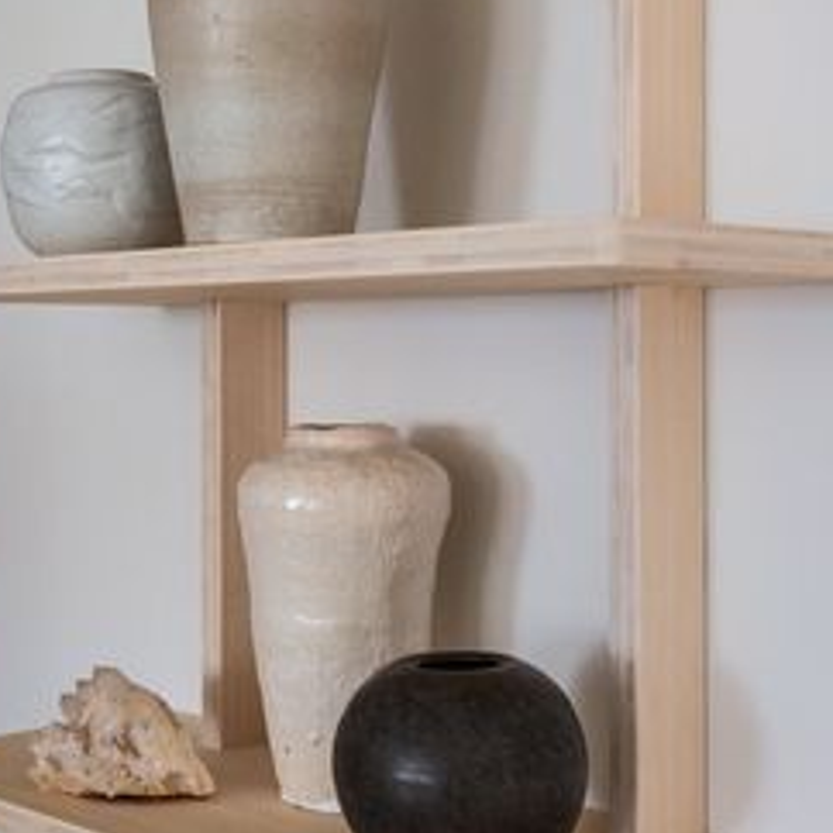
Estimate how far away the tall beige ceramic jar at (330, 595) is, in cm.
103.9
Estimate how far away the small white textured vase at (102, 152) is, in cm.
112.5
